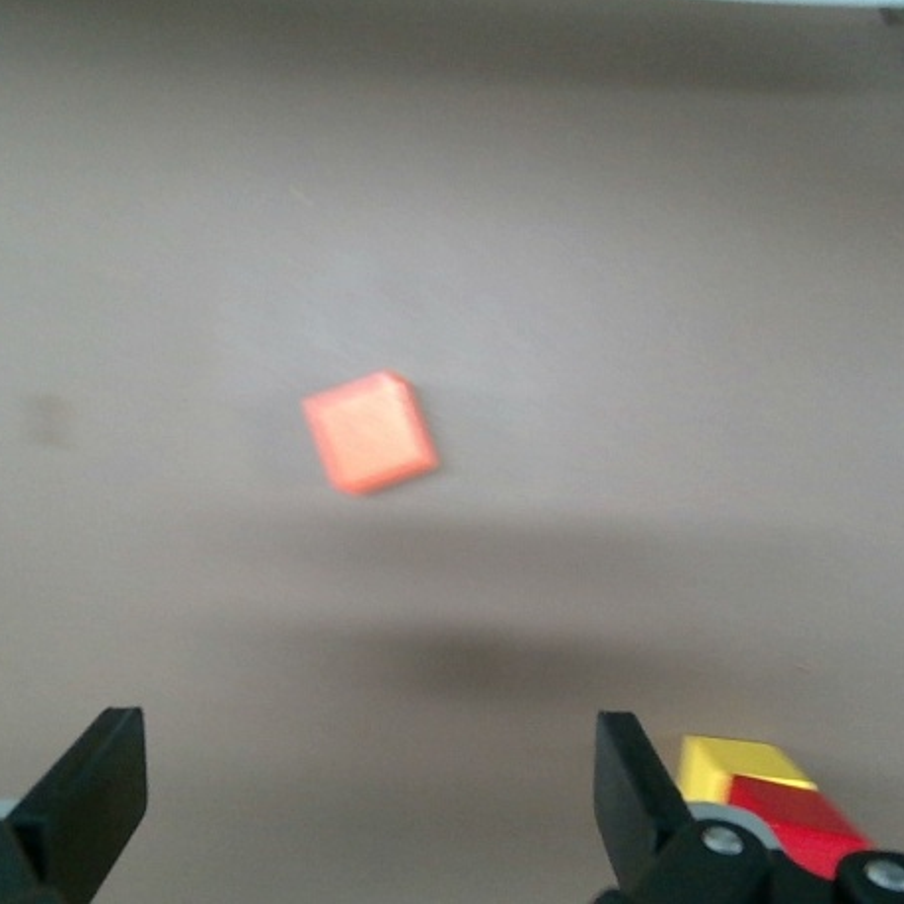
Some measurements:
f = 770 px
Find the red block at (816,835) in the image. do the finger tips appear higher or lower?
Higher

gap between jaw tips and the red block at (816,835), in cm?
~27.3 centimeters

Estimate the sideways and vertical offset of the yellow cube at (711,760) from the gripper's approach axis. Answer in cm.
Right by 16.5 centimeters; down by 13.0 centimeters

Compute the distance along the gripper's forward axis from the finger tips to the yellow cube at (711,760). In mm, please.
~231 millimeters

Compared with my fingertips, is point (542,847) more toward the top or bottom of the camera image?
Bottom

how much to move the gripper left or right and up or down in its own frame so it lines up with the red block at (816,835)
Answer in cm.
Right by 18.4 centimeters; down by 12.6 centimeters

